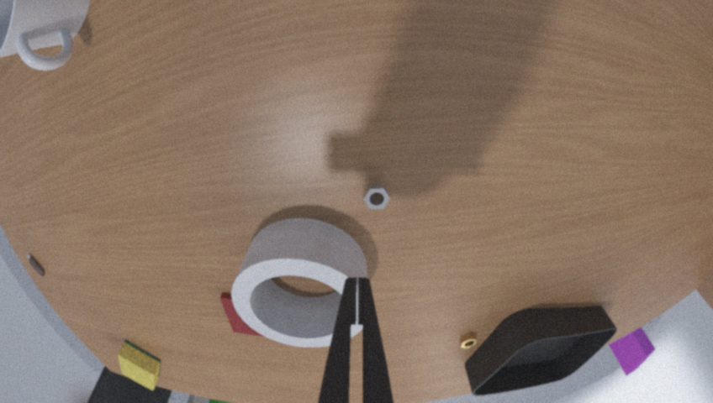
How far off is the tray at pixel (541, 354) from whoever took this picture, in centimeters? about 35.3 centimeters
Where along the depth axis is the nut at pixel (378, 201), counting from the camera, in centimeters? about 20.5 centimeters
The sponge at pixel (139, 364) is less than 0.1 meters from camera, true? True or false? false
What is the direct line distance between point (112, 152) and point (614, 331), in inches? about 26.0 inches
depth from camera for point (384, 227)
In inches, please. about 8.7 inches
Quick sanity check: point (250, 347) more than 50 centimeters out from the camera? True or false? false
